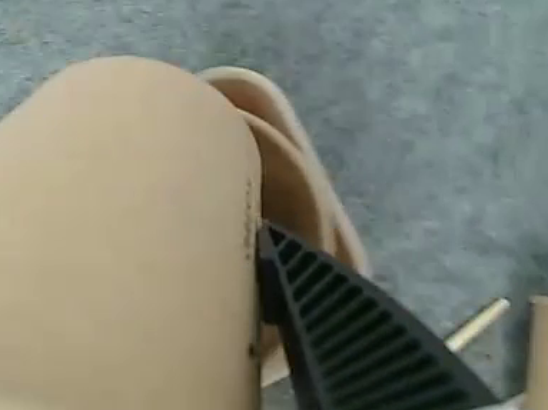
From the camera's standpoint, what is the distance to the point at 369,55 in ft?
1.043

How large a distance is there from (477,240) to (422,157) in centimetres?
4.6

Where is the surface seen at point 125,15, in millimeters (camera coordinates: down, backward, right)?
(-97, -331, -76)

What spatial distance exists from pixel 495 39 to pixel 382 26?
58 millimetres

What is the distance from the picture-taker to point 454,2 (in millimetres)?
323

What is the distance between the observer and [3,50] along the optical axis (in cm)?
33.0

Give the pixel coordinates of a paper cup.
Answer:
(76, 275)

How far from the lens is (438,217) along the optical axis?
0.297 meters

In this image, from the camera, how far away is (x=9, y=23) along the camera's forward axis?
0.333 meters

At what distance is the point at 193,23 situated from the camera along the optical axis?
327 millimetres

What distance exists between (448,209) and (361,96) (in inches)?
2.73

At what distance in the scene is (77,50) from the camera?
1.077 ft

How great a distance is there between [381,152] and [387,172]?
0.010 metres

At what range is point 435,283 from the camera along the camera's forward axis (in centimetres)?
29.0

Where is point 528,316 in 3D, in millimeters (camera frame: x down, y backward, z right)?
(50, -286, 114)
